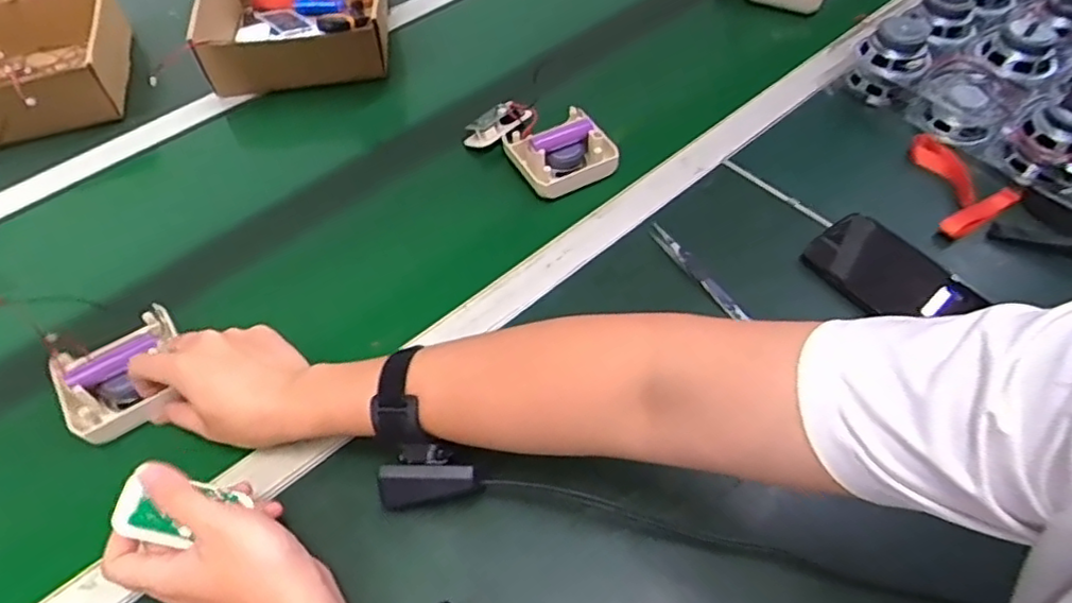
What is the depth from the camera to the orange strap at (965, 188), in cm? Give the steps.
Edges: (913, 137), (1016, 203)
Actual size parallel to the image plane: about 11.6 cm
Size in the image = sqrt((1016 - 913)^2 + (203 - 137)^2) = 122 px
Focal length: about 670 px
Distance = focal length * actual size / size in the image = 670 * 11.6 / 122 = 63.7 cm
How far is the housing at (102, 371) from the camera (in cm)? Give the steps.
Edges: (54, 390), (178, 333)
Actual size parallel to the image plane: about 10.6 cm
Size in the image = sqrt((178 - 54)^2 + (390 - 333)^2) = 136 px
Distance = focal length * actual size / size in the image = 670 * 10.6 / 136 = 52.2 cm
